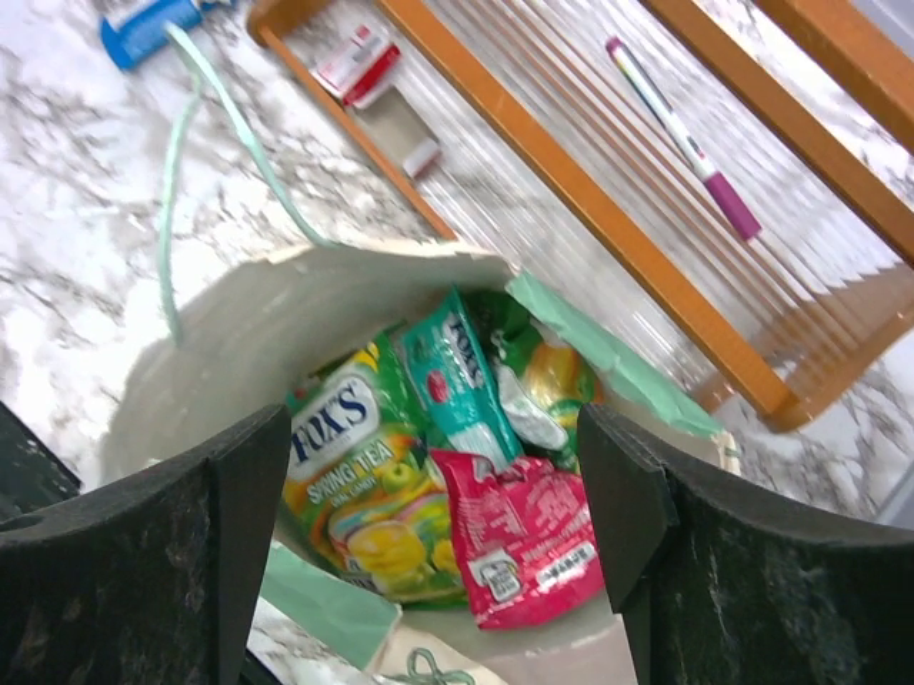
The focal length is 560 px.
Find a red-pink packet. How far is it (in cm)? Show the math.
Location: (521, 528)
Opposite edges: (507, 469), (542, 621)
Apparent size = sqrt((542 - 507)^2 + (621 - 469)^2) = 156 px
Actual size: about 7.1 cm
Distance from the camera = focal length * actual size / apparent size = 560 * 7.1 / 156 = 25.5 cm
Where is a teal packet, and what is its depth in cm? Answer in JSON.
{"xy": [449, 371], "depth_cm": 31.0}
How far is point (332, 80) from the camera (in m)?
0.471
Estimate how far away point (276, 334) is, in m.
0.284
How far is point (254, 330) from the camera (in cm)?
25.8
